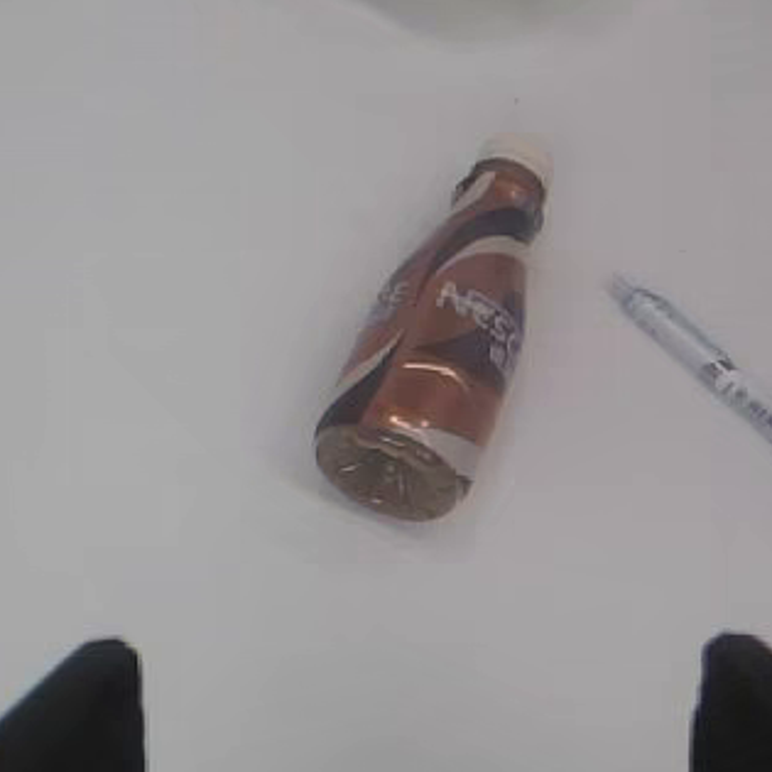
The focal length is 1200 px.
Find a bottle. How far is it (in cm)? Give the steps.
Location: (405, 427)
Edge pixels: (381, 292), (517, 354)
Span in pixels = √((517 - 381)² + (354 - 292)²) = 149 px
Real span ≈ 5.4 cm
Distance from the camera = focal length × real span / span in pixels = 1200 × 5.4 / 149 = 43.5 cm
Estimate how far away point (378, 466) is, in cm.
41.6
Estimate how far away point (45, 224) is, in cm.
48.1
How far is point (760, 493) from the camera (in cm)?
47.3
